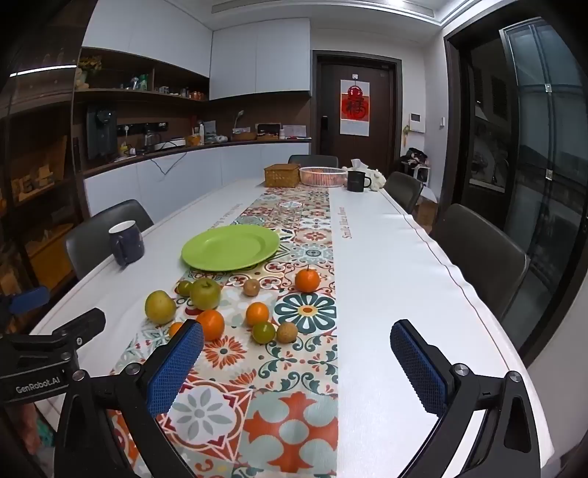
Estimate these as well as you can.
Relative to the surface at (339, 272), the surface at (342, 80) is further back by 153.6 centimeters.
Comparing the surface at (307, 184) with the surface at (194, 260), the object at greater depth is the surface at (307, 184).
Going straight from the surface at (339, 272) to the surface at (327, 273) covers 2.4 centimeters.
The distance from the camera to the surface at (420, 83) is 167.4 centimeters.
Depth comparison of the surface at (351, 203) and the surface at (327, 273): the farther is the surface at (351, 203).
